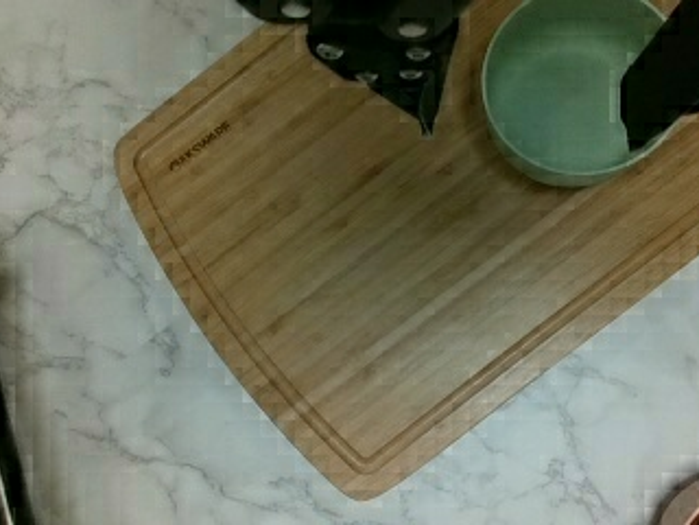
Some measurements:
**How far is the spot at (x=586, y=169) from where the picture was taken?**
about 42.3 centimetres

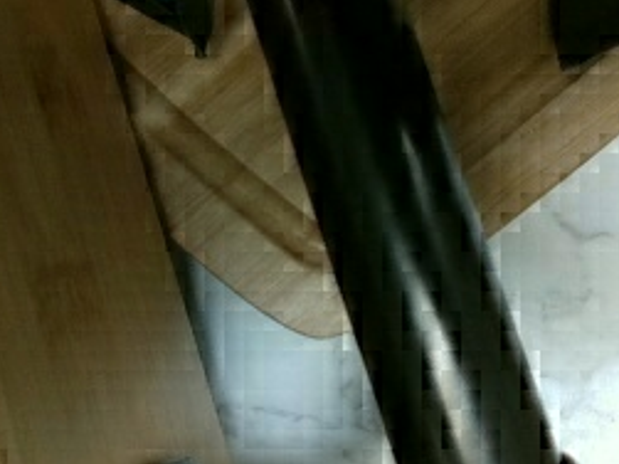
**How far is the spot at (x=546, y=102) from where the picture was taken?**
about 18.6 centimetres

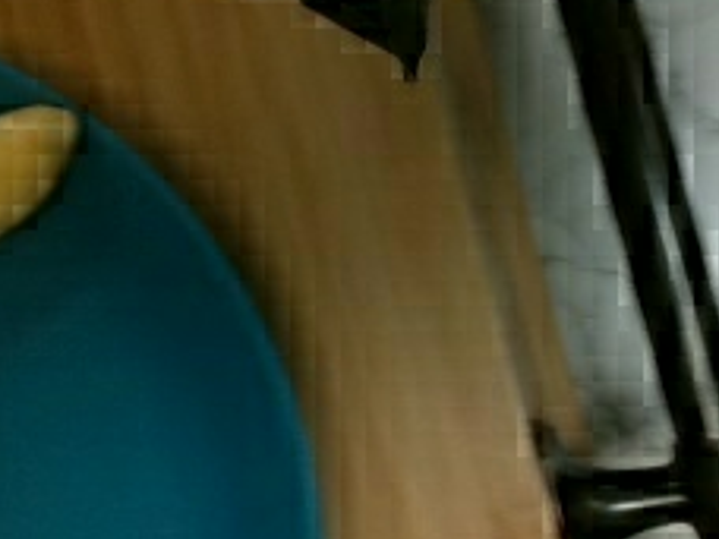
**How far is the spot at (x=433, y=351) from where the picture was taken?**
about 22.6 centimetres

